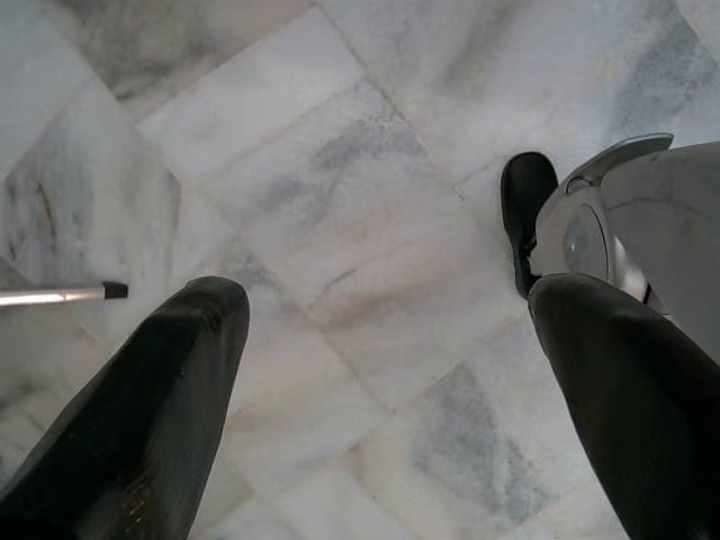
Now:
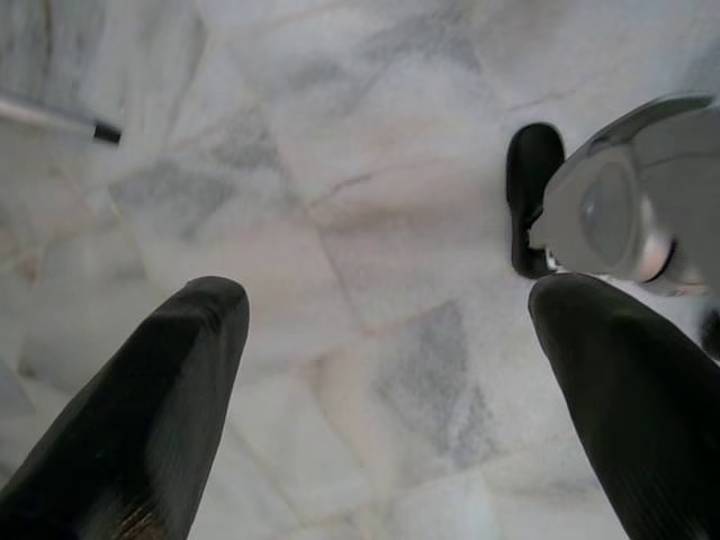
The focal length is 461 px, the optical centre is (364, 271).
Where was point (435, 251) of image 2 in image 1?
[433, 323]
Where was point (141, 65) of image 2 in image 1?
[131, 225]
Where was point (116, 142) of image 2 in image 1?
[125, 296]
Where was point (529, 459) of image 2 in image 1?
[582, 499]
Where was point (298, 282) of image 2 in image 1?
[315, 381]
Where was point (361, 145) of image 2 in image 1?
[338, 245]
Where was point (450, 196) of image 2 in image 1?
[431, 270]
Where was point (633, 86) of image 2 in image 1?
[570, 130]
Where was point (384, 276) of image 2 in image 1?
[391, 356]
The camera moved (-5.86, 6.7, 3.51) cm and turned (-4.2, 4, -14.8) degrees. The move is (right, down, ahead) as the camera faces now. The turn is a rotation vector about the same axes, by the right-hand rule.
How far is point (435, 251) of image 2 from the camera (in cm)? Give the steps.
Match in image 1: (433, 323)
Lens distortion: small
Corrected for the turn = (433, 323) rotated by (4.2, -4, 14.8) degrees = (389, 301)
Parallax in y = 301 - 251 = 50 px
Pixels from centre = 301 - 271 = 30 px
Depth = (focal length · move down - pixels from centre · move ahead) / parallax = (461 · 6.7 - 30 · 3.51) / 50 = (3088.7 - 105.3) / 50 = 2983.4 / 50 = 59.7 cm
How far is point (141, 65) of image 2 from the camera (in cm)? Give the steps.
Match in image 1: (131, 225)
Lens distortion: small
Corrected for the turn = (131, 225) rotated by (4.2, -4, 14.8) degrees = (111, 123)
Parallax in y = 123 - 65 = 58 px
Pixels from centre = 123 - 271 = -148 px
Depth = (focal length · move down - pixels from centre · move ahead) / parallax = (461 · 6.7 - (-148) · 3.51) / 58 = (3088.7 - (-519.48)) / 58 = 3608.18 / 58 = 62.2 cm
